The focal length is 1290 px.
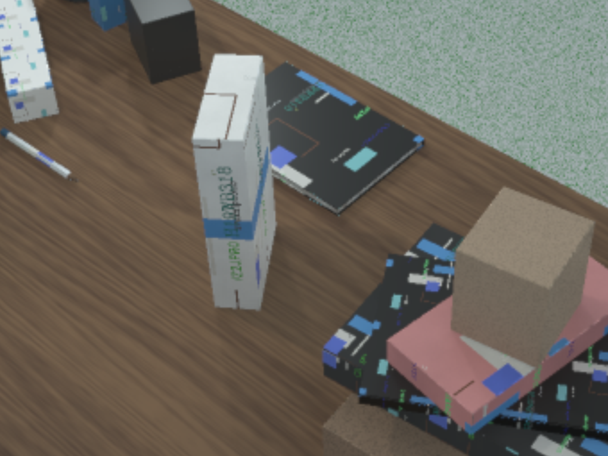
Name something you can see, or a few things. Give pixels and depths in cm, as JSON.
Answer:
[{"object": "book", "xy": [329, 140], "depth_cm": 121.1}, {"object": "box", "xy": [521, 276], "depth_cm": 82.6}]

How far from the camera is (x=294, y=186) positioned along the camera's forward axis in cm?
118.2

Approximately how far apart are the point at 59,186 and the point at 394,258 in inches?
14.51

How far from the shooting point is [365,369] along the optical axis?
91.3 cm

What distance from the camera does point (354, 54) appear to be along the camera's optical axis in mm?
2639

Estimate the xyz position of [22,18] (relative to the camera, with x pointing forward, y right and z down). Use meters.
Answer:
(1.315, -0.290, -0.216)

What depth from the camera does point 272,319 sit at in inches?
42.39

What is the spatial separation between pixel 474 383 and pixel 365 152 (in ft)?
1.22

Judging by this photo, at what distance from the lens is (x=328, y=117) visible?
1.23 metres

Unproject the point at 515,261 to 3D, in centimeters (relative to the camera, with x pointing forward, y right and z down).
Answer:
(83.4, 13.4, 2.1)

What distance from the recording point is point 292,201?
3.841 ft

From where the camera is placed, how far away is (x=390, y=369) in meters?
0.91

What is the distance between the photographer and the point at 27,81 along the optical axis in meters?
1.25
